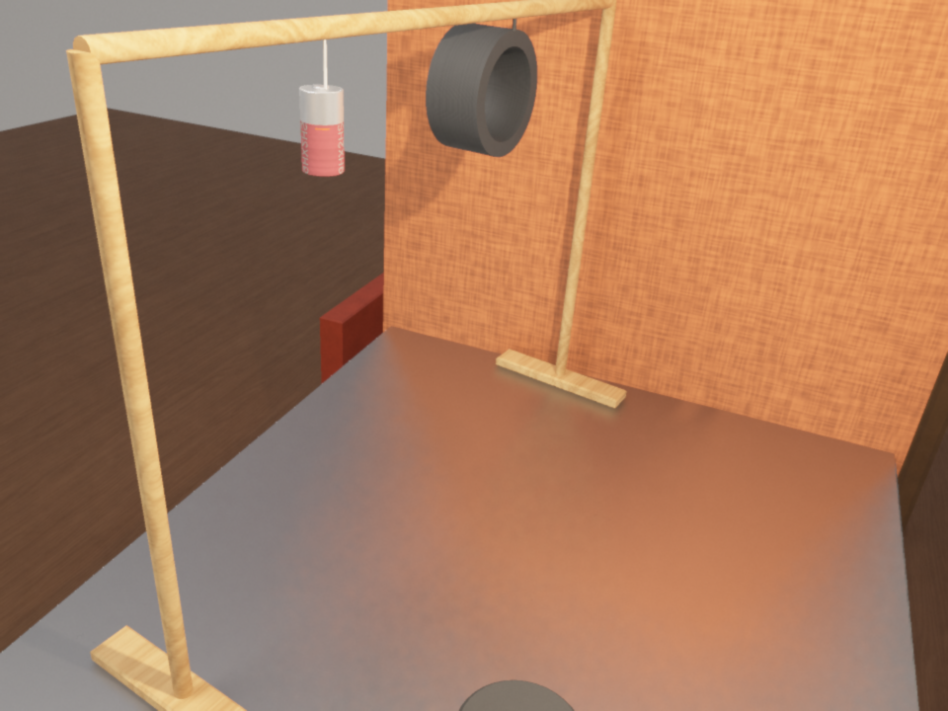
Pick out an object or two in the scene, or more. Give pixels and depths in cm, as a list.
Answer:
- battery [322, 129]: 48.1 cm

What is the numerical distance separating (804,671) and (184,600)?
0.479 metres

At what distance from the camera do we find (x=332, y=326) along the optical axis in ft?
6.427

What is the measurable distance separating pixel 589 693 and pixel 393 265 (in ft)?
1.975

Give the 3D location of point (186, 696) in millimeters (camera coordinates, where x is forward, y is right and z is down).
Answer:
(538, -193, 228)

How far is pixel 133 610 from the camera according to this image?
2.023ft

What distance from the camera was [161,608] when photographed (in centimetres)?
49.9

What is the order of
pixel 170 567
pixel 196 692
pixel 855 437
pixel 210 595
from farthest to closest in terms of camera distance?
pixel 855 437 > pixel 210 595 > pixel 196 692 > pixel 170 567

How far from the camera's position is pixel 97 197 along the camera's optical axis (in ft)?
1.222

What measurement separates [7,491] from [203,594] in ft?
5.784

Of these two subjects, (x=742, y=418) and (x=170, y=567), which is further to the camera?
(x=742, y=418)

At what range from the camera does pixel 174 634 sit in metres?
0.509

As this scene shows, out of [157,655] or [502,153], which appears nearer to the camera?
[157,655]

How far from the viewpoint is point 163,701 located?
53.5cm

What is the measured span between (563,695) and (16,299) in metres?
3.080

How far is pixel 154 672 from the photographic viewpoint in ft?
1.820

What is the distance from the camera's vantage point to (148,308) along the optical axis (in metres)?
3.046

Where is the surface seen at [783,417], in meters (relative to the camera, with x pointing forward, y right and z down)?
(0.909, 0.350, 0.070)
